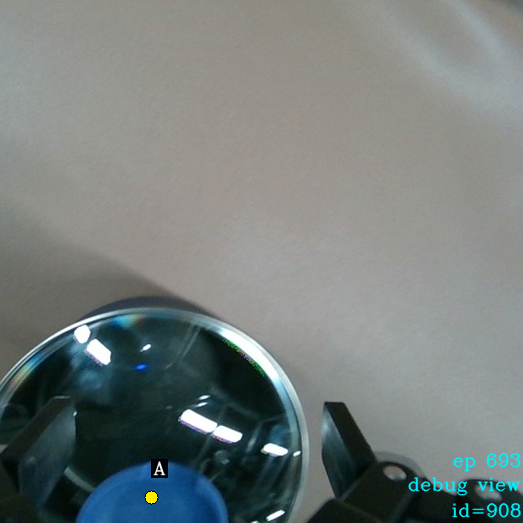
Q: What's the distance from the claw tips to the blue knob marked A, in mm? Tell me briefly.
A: My estimate: 32 mm.
